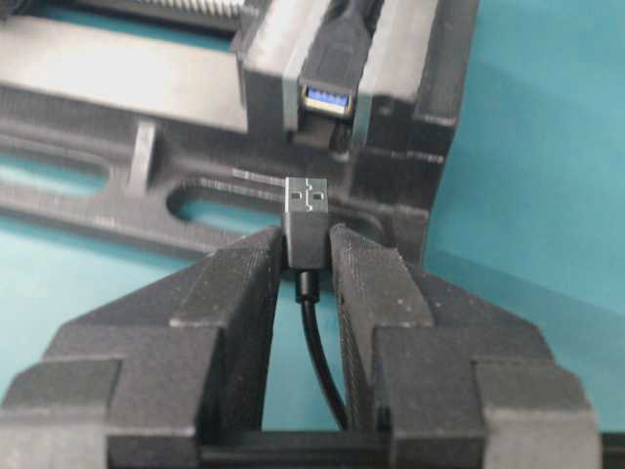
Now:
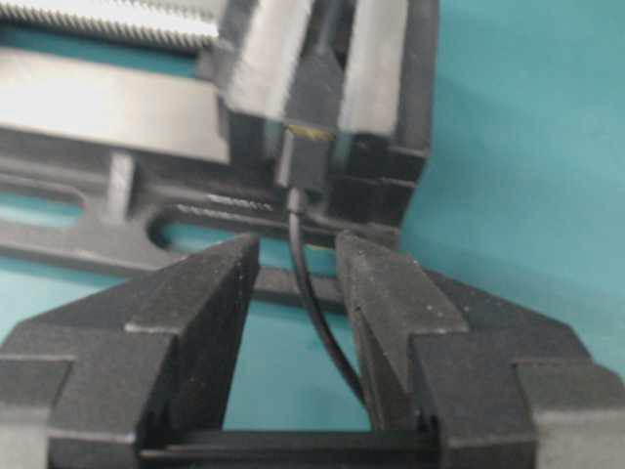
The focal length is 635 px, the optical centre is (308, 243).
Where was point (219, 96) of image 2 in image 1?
[239, 59]
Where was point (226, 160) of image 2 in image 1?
[245, 129]
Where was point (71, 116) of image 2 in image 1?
[99, 84]
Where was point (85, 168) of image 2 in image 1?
[111, 137]
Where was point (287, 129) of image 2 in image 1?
[304, 90]
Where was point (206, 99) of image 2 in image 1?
[231, 68]
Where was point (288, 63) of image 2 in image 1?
[312, 26]
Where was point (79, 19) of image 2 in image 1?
out of view
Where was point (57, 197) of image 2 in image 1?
[84, 168]
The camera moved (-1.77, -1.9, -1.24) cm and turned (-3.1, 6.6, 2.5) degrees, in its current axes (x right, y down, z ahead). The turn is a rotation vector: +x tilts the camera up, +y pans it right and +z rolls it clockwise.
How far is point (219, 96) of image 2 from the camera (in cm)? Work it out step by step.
Same point in image 1: (239, 59)
Lens distortion: small
Without the rotation = (239, 59) rotated by (3.1, -6.6, -2.5) degrees = (153, 22)
Disparity in y = 22 - 96 = -74 px
Pixels from centre = 22 - 243 = -221 px
Depth = (focal length · move down - pixels from centre · move ahead) / disparity = (635 · (-1.9) - (-221) · (-1.24)) / (-74) = (-1206.5 - 274.04) / (-74) = -1480.54 / (-74) = 20.0 cm
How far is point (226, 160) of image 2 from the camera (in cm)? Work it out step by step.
Same point in image 1: (245, 129)
Lens distortion: small
Without the rotation = (245, 129) rotated by (3.1, -6.6, -2.5) degrees = (163, 95)
Disparity in y = 95 - 160 = -65 px
Pixels from centre = 95 - 243 = -148 px
Depth = (focal length · move down - pixels from centre · move ahead) / disparity = (635 · (-1.9) - (-148) · (-1.24)) / (-65) = (-1206.5 - 183.52) / (-65) = -1390.02 / (-65) = 21.4 cm
